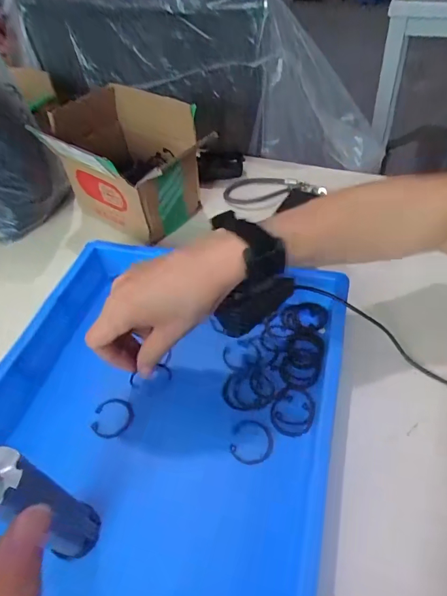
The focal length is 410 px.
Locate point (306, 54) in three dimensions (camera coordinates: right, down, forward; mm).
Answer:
(116, -338, 563)

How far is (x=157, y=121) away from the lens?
1.724 ft

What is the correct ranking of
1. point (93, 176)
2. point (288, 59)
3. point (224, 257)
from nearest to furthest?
point (224, 257), point (93, 176), point (288, 59)

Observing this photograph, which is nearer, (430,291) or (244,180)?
(430,291)

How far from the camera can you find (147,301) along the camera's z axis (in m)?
0.288

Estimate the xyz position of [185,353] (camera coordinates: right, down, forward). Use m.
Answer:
(-0.036, 0.054, 0.393)

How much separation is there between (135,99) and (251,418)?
1.388 feet

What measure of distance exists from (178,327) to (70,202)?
0.379 m

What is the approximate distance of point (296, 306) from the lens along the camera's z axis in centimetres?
42.9

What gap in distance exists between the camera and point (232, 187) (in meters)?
0.601

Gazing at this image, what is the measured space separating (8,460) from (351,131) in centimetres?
63.9

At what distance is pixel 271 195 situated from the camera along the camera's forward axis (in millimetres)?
576

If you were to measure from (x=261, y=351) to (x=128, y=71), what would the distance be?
1.794ft

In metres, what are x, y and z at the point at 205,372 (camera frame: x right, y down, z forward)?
(-0.017, 0.070, 0.380)

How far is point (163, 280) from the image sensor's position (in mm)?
290

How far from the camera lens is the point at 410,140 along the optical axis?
2.036 m

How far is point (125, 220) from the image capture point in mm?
518

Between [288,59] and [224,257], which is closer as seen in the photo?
[224,257]

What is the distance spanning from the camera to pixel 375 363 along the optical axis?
1.238 ft

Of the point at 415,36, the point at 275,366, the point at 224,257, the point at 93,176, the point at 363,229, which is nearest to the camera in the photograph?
the point at 224,257

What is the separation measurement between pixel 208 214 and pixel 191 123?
11.9 centimetres

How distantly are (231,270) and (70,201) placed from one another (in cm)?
39.4

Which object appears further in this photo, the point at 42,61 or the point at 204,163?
the point at 42,61
